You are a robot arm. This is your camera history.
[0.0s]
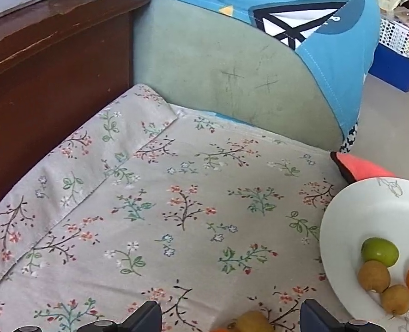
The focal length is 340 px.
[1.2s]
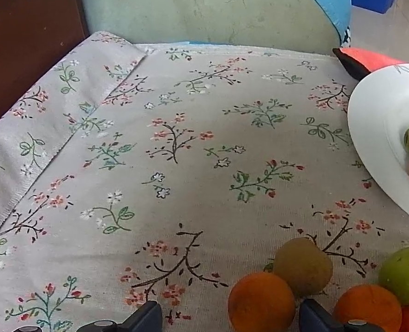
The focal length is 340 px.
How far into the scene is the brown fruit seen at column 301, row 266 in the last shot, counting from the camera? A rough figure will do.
15 cm
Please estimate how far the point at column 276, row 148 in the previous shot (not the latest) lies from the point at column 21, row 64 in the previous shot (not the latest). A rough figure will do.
31 cm
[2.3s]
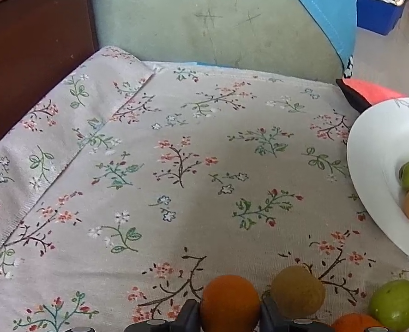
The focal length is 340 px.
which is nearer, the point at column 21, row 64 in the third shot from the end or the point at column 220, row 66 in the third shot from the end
the point at column 21, row 64 in the third shot from the end
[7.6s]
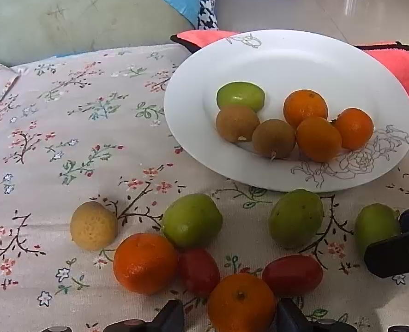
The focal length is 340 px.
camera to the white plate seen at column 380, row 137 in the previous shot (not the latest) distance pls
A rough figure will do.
27 cm
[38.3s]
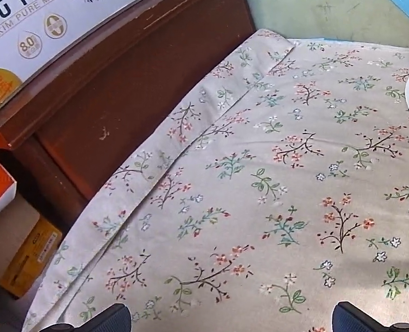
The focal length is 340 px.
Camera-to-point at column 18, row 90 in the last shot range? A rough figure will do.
34 cm
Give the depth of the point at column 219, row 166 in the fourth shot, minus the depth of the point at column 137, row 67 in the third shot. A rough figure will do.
-16 cm
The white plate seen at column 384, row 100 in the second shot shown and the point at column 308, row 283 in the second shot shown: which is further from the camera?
the white plate seen at column 384, row 100 in the second shot shown
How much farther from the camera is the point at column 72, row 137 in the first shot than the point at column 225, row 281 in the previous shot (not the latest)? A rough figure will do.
20 cm
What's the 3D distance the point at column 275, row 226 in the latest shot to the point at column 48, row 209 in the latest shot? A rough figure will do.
36 cm
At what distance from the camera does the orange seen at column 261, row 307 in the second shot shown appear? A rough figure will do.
14 cm
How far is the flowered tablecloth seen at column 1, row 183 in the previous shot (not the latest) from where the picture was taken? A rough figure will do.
25 cm
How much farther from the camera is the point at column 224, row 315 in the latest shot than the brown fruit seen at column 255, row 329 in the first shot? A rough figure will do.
4 cm
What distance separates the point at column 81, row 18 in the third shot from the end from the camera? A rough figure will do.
37 cm
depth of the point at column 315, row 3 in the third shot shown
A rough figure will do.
34 cm
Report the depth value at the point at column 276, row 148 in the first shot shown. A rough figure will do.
44 cm
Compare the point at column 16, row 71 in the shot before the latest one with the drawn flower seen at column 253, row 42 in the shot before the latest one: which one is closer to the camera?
the drawn flower seen at column 253, row 42 in the shot before the latest one
